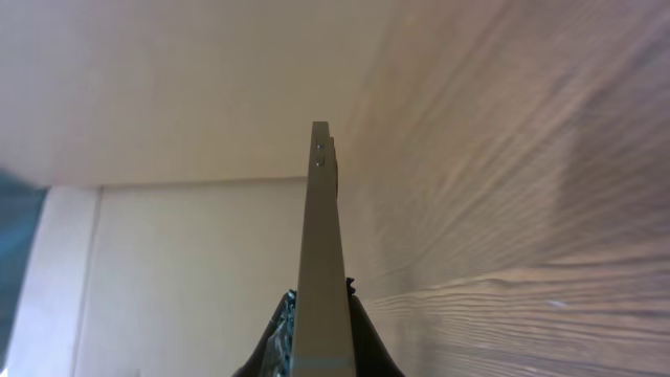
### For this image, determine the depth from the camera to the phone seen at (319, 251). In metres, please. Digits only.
0.089

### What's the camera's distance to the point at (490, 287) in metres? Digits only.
0.335

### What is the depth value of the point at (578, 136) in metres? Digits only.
0.235

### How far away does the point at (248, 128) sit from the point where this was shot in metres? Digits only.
0.731

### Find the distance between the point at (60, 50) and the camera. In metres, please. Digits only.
0.475

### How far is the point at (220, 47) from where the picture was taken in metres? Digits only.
0.510

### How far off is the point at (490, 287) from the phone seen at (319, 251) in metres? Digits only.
0.304

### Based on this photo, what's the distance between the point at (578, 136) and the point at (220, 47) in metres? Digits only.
0.472

